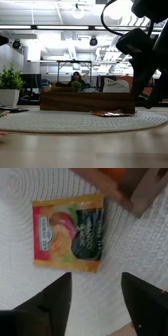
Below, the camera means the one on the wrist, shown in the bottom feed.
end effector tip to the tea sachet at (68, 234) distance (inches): 2.1
